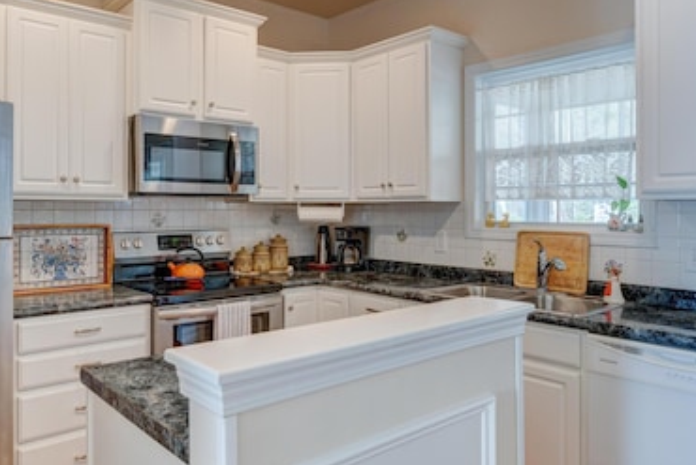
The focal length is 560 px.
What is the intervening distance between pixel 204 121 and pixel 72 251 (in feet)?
3.37

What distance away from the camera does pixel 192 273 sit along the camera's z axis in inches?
128

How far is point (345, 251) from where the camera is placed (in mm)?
4045

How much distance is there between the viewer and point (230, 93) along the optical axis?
3.24 m

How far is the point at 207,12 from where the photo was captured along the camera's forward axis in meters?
3.10

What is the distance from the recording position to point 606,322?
2.21 meters

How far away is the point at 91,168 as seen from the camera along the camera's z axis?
277cm

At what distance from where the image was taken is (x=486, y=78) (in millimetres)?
3370

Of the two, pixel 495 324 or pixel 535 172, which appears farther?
pixel 535 172

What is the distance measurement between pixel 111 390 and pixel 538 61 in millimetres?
2719

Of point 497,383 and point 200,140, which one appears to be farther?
point 200,140

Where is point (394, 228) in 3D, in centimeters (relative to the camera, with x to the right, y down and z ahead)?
(31, -3, 392)

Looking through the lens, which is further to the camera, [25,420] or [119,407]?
[25,420]

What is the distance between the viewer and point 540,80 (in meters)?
3.14

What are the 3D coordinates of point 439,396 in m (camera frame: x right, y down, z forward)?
(0.20, 0.36, 1.28)

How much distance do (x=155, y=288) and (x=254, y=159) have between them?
0.97m

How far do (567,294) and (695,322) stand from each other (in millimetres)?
731

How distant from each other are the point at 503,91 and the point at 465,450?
2.49 metres

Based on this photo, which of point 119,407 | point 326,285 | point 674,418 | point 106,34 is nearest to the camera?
point 119,407

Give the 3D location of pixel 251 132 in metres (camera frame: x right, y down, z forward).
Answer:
(-0.60, -0.61, 3.35)

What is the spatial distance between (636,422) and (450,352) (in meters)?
1.27

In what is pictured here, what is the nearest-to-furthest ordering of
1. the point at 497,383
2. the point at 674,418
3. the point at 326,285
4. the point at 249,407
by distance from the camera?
the point at 249,407 → the point at 497,383 → the point at 674,418 → the point at 326,285

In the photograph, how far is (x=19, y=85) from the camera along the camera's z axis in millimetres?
2531
